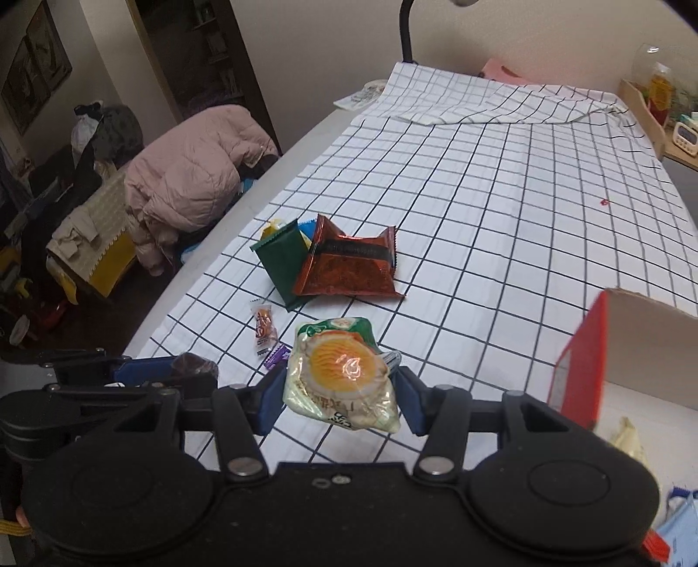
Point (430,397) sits 9.8 cm from the camera.
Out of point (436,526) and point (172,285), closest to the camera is point (436,526).
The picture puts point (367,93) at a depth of 73.3 cm.
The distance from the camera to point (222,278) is 40.6 cm.
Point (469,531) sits 3.9 cm from the camera.
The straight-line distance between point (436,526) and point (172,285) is 46.6 cm.
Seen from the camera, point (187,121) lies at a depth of 89.6 cm.
